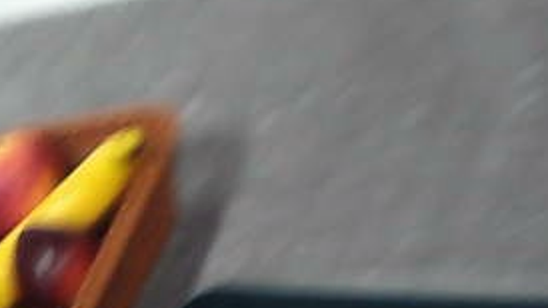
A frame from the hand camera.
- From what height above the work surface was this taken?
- 14.1in.
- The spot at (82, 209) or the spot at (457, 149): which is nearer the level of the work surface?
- The spot at (457, 149).
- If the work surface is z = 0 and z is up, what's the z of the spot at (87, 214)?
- 2.2in.
